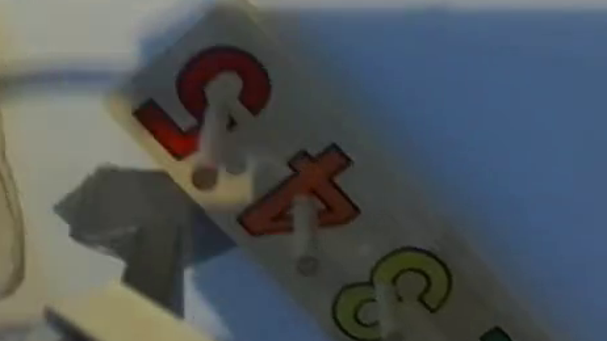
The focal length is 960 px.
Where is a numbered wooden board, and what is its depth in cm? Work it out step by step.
Pixel: (301, 160)
Edge pixels: (322, 328), (439, 217)
Size in the image = √((439 - 322)² + (328 - 217)²) = 161 px
Real size ≈ 5.4 cm
Distance from the camera = focal length × real size / size in the image = 960 × 5.4 / 161 = 32.2 cm
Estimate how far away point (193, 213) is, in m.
0.312
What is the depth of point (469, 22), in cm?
29.0
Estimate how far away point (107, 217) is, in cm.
31.8
